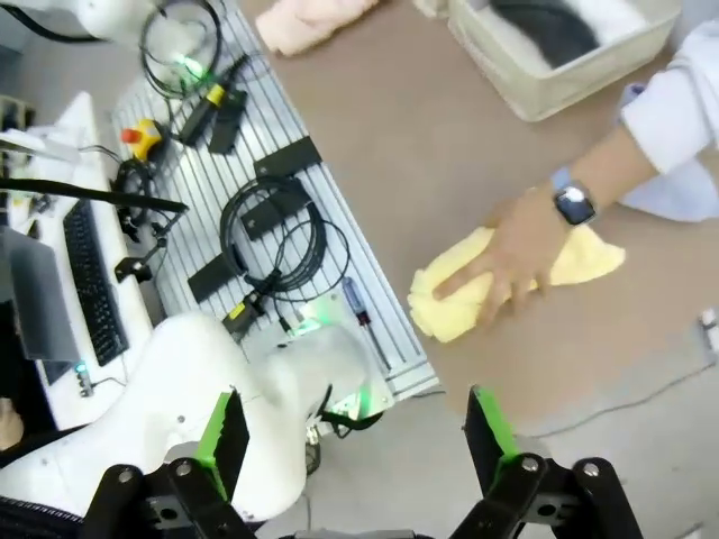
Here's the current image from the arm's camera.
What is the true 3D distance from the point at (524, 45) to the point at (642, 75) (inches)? The real-world distance between the point at (524, 45) and the point at (642, 75) is approximately 7.6 inches.
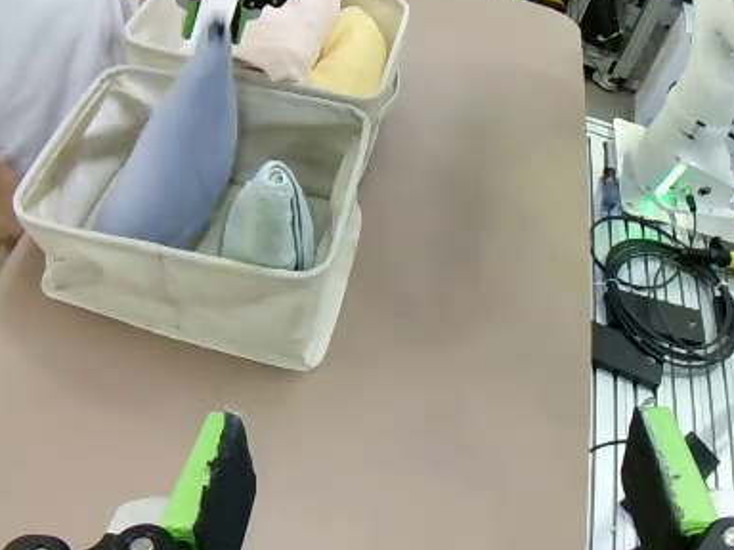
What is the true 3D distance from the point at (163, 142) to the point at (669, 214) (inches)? The real-world distance between the point at (163, 142) and the point at (669, 214) is approximately 32.6 inches.
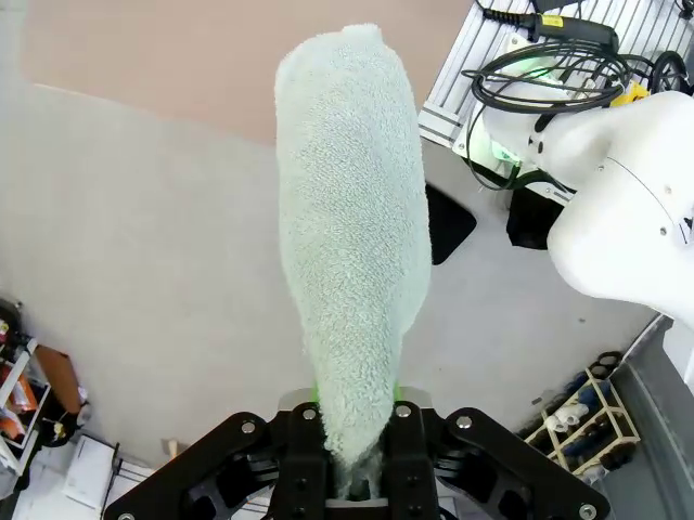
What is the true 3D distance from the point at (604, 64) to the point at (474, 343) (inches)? The real-world distance between the point at (604, 64) and the point at (474, 343) is approximately 68.7 inches.
